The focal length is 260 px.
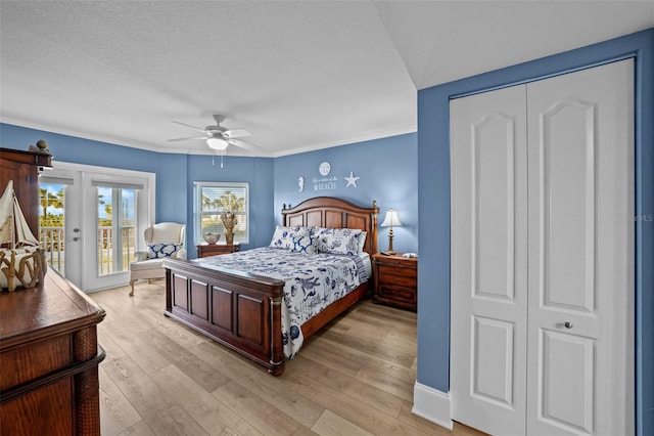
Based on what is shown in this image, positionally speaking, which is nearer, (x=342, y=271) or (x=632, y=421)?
(x=632, y=421)

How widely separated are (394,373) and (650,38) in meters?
2.51

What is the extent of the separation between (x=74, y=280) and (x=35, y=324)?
15.1 ft

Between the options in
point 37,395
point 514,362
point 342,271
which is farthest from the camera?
point 342,271

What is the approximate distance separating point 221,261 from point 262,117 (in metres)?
1.95

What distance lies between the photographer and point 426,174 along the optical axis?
1.73 metres

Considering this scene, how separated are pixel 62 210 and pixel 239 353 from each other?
3890 millimetres

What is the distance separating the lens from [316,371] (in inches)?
87.1

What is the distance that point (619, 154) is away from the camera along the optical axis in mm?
1260

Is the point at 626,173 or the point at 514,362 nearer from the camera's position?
the point at 626,173

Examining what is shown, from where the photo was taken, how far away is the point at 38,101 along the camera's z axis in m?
2.97

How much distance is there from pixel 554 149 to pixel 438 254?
83cm

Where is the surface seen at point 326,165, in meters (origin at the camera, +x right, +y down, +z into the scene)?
(-0.01, -0.98, 4.84)

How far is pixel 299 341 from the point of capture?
2.28 m

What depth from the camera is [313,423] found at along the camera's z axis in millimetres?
1666

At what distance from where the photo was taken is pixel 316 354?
2.46m

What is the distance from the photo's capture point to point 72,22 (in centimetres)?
175

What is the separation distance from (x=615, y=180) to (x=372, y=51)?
1741mm

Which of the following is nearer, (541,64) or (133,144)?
(541,64)

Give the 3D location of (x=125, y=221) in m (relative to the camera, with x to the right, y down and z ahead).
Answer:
(-3.63, 0.06, 4.68)

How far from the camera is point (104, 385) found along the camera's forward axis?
201 cm

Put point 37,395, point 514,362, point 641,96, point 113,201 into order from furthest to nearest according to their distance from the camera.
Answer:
point 113,201 → point 514,362 → point 641,96 → point 37,395

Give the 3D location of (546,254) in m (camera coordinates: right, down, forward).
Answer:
(1.20, 0.20, 1.42)
